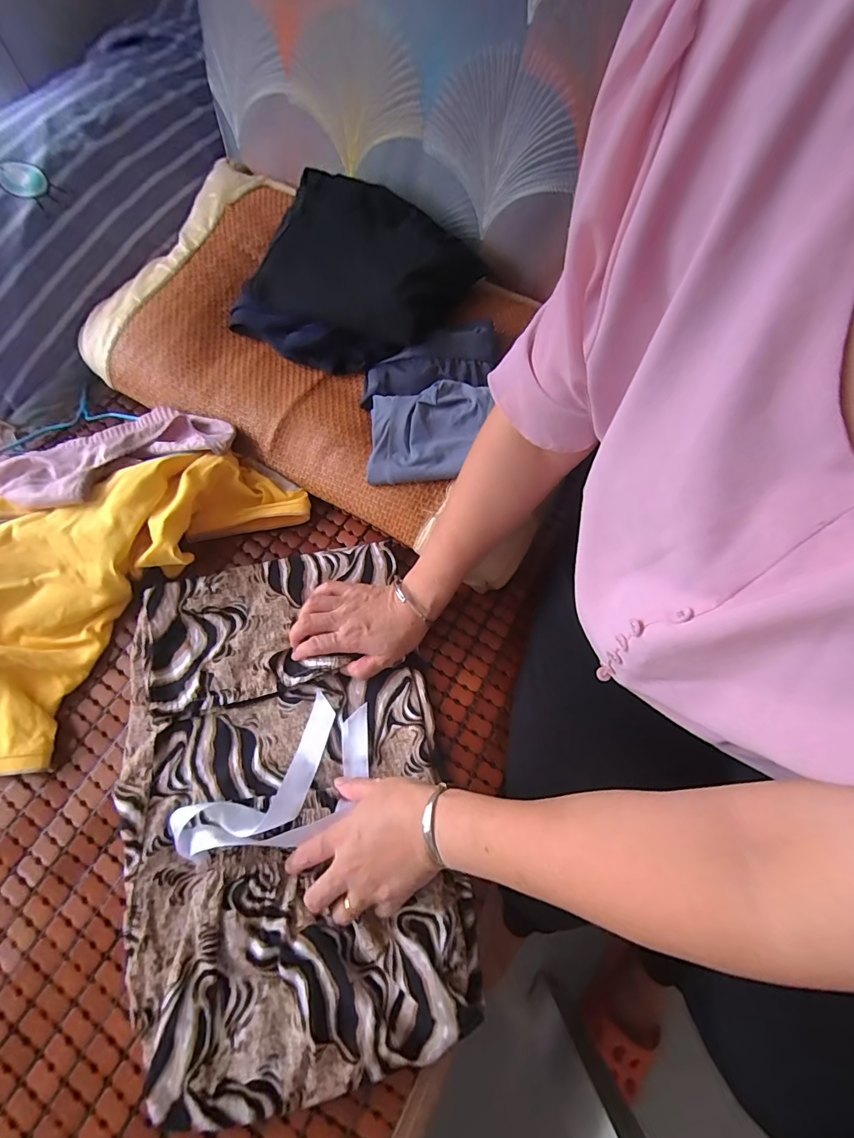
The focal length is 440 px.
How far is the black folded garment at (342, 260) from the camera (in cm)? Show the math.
Edge pixels: (278, 228), (450, 317)
Actual span: about 23.2 cm
Span in the image = sqrt((450 - 278)^2 + (317 - 228)^2) = 194 px
Depth = focal length * actual span / span in the image = 440 * 23.2 / 194 = 52.6 cm
